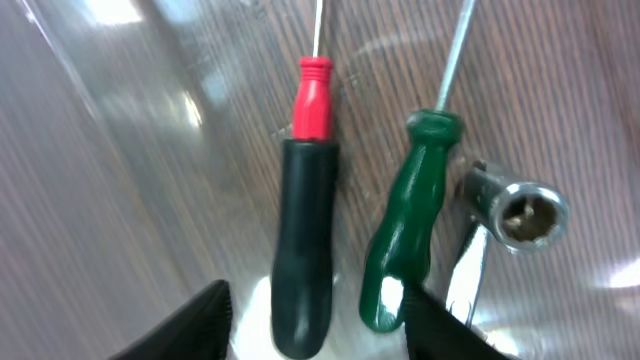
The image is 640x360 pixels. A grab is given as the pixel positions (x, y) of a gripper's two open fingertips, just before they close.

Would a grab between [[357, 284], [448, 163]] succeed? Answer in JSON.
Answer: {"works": false, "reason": "too_narrow"}

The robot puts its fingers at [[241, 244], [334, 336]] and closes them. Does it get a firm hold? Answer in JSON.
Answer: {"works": false, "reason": "misses"}

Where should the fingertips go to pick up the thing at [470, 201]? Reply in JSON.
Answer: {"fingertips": [[341, 175], [456, 280]]}

